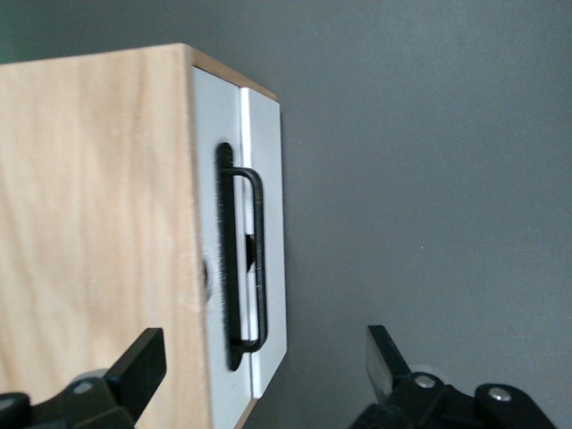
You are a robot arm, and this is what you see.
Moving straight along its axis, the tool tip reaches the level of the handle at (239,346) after fifteen centimetres.
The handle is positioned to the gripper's left.
